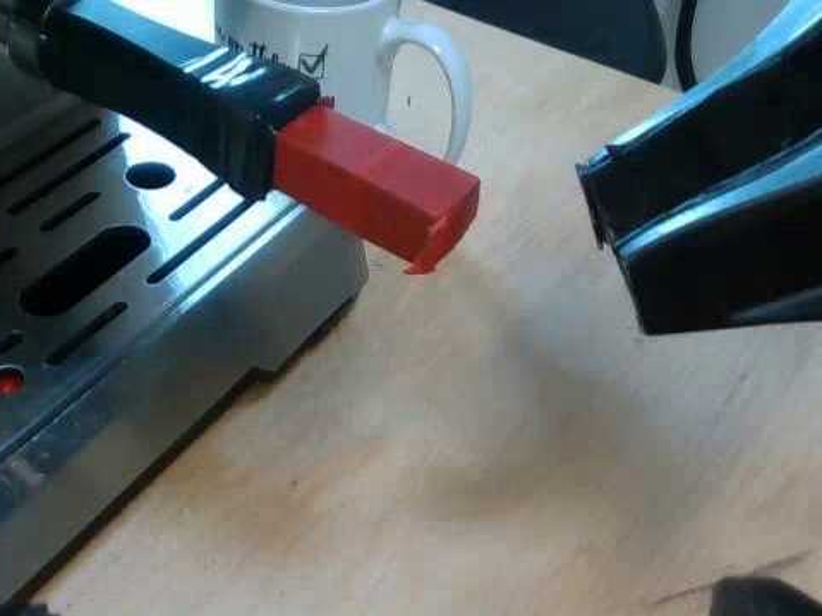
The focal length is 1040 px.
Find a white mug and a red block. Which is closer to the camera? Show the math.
White mug: at (350, 59), depth ≈ 44.0 cm
Red block: at (374, 179), depth ≈ 23.3 cm
Comparison: 23.3 < 44.0
Closer to the camera: red block
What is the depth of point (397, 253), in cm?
23.8
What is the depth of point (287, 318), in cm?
38.7
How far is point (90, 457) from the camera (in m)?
0.317
